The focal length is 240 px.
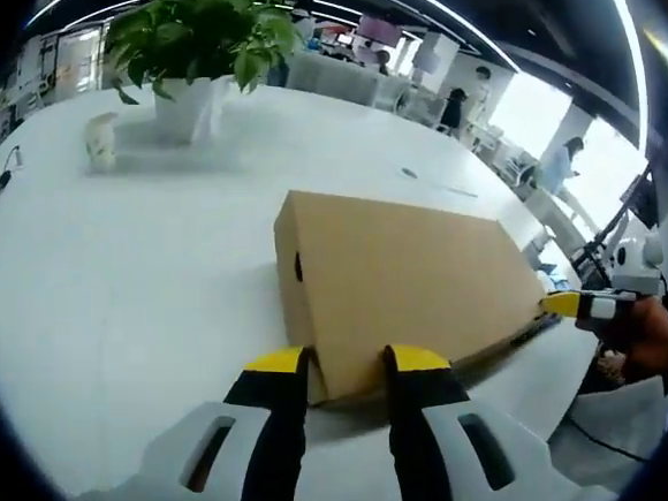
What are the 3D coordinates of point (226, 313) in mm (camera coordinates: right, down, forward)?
(-96, 57, 198)

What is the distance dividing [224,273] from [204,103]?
0.30 meters

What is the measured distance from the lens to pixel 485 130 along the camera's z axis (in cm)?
330.9

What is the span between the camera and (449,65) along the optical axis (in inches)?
157.06

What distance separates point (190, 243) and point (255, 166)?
184 mm

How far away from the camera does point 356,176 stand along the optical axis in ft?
1.41

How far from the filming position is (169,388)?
0.14 m

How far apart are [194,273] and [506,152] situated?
183.70 inches

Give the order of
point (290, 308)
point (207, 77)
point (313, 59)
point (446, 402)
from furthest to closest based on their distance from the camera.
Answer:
point (313, 59), point (207, 77), point (290, 308), point (446, 402)

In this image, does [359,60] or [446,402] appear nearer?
[446,402]

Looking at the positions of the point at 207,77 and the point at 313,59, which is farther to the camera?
the point at 313,59

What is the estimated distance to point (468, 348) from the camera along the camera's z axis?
0.14 m

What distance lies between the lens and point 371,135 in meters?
0.64

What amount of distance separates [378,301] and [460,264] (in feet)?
0.31

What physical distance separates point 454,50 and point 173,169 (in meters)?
6.42

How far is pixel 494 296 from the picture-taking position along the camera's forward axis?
178 millimetres

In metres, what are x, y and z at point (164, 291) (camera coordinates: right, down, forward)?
(-0.160, 0.040, 0.187)

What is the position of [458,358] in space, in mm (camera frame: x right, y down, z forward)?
(79, 70, 130)

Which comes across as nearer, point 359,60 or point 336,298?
point 336,298

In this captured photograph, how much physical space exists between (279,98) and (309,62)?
348 millimetres

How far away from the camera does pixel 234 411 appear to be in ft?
0.20

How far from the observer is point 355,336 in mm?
121

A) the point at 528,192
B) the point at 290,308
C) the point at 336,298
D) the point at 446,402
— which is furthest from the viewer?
the point at 528,192
